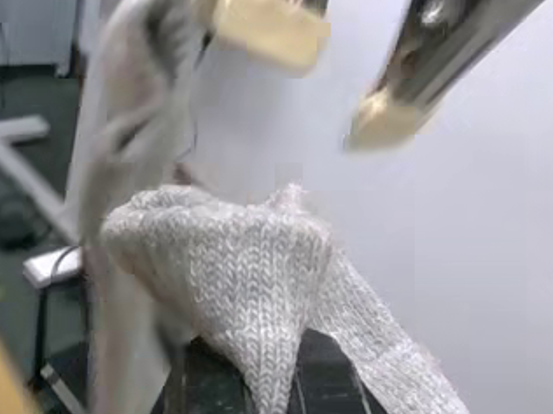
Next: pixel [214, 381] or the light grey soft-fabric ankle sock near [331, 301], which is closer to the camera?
pixel [214, 381]

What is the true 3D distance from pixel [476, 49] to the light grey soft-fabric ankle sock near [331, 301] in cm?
6.1

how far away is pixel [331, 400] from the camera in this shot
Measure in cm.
7.3

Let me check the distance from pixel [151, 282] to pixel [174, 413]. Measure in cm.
2.2

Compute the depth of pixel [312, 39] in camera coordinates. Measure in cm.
14.0

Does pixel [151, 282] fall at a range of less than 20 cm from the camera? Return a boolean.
true

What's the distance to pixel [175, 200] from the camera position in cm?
9.7

